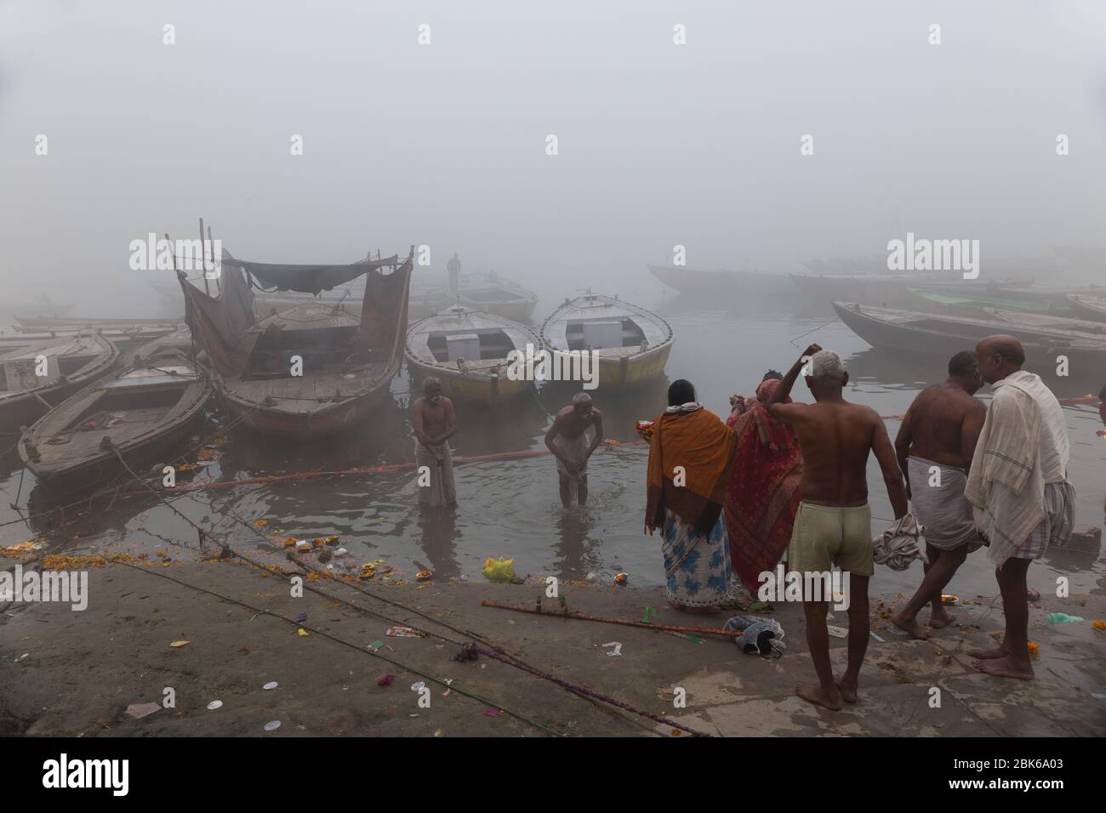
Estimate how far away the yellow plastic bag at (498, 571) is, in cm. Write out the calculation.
Edges: (482, 570), (515, 570)
Physical size: about 32.0 cm
Size in pixels = 515 - 482 = 33 px
Focal length: about 640 px
Depth = focal length * physical size / size in pixels = 640 * 32.0 / 33 = 620.6 cm
